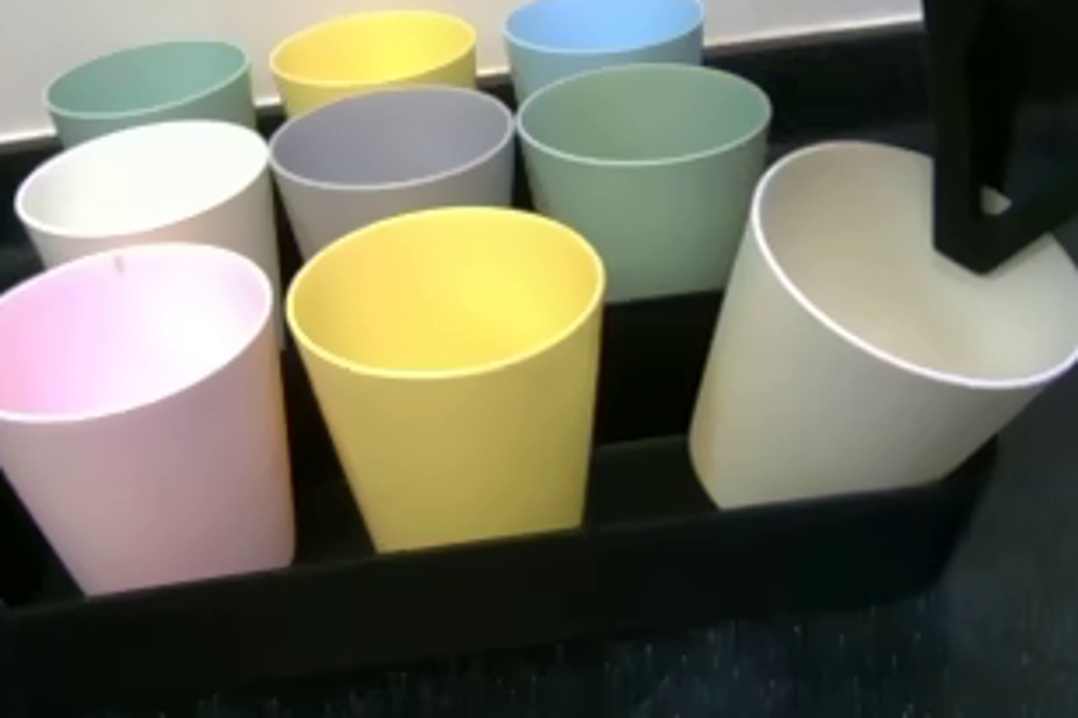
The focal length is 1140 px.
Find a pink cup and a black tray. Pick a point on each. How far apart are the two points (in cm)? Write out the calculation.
Pink cup: pixel (124, 418), depth ≈ 23.4 cm
Black tray: pixel (449, 614), depth ≈ 26.6 cm
Offset in the image plane ≈ 8.2 cm
Depth offset = 26.6 − 23.4 = 3.2 cm
Total distance = √(offset in the image plane² + depth offset²) = √(8.2² + 3.2²) = 8.8 cm
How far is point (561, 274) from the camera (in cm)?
27.5
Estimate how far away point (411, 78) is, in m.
0.38
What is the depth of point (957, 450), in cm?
25.5
